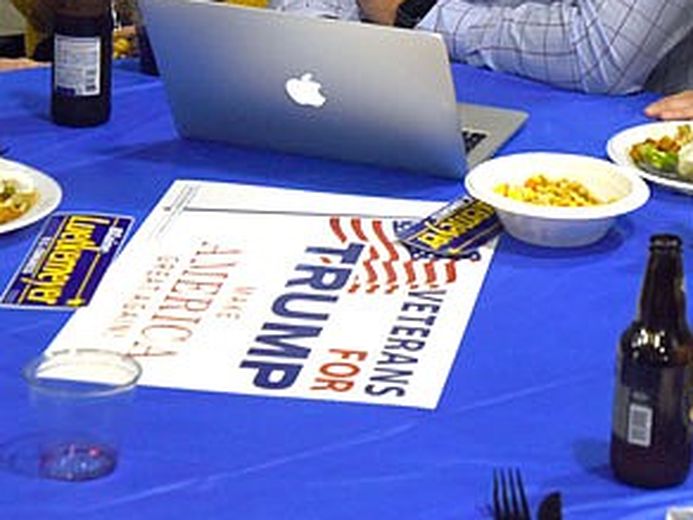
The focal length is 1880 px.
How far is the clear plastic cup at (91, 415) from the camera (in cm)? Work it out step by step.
Endpoints: (83, 348), (83, 481)
Actual span ~ 11.4 cm
Span in the image = 481 - 348 = 133 px
Distance = focal length * actual span / span in the image = 1880 * 11.4 / 133 = 161.1 cm
